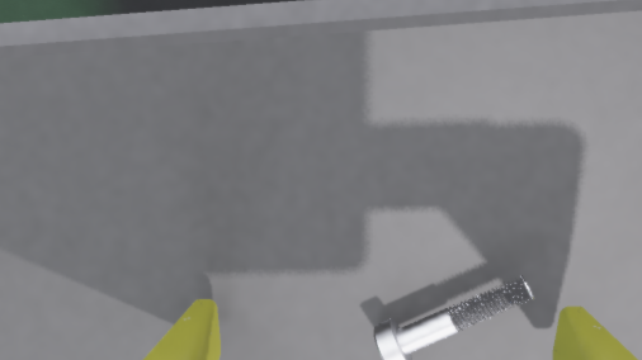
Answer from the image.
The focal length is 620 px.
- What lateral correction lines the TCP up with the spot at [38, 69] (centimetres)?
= 7.3 left
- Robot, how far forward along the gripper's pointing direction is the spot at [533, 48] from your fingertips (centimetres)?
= 0.9
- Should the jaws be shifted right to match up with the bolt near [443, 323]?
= Yes.
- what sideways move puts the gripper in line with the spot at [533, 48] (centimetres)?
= 2.7 right
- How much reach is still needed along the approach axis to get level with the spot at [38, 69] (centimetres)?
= 0.5
